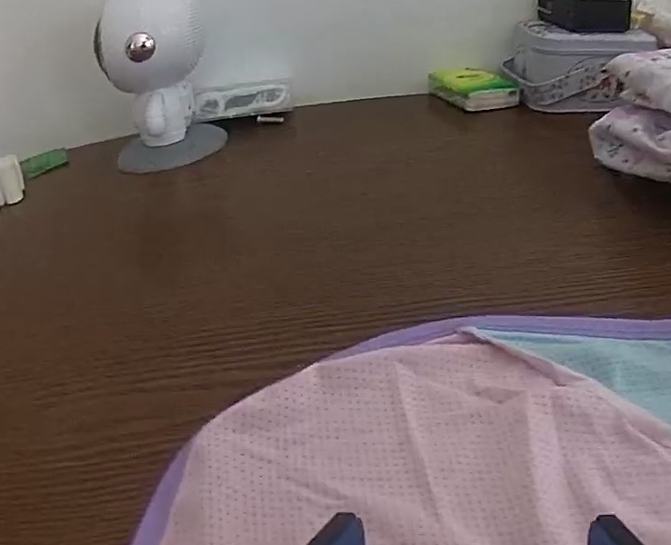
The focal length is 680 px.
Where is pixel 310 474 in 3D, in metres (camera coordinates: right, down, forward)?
(-0.010, 0.067, 0.221)

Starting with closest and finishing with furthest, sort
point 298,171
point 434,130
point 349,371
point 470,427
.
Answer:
point 470,427 → point 349,371 → point 298,171 → point 434,130

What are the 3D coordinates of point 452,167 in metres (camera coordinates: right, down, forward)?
(0.072, -0.067, 0.424)

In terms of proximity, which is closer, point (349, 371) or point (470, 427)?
point (470, 427)

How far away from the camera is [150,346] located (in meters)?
0.300

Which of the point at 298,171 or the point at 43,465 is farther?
the point at 298,171

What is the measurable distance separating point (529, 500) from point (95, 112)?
49.3cm

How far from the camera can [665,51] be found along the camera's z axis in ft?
1.241

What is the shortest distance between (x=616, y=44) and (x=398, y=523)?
0.424 metres

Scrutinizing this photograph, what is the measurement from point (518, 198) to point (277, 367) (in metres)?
0.184

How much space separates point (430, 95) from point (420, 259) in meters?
0.266

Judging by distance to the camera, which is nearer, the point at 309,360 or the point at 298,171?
the point at 309,360

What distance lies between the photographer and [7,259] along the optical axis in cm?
39.7

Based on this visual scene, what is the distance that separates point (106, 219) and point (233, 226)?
0.094m

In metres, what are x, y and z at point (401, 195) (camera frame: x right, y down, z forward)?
(0.038, -0.045, 0.396)

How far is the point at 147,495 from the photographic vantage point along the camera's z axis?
22.6 cm

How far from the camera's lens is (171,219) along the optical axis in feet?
1.328

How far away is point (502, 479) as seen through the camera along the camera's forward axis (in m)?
0.209

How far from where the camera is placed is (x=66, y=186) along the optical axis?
1.568ft

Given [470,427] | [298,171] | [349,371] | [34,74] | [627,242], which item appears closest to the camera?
[470,427]

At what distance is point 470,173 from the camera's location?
41.5 cm

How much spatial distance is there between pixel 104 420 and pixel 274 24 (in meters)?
0.377

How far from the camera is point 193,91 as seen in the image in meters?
0.528
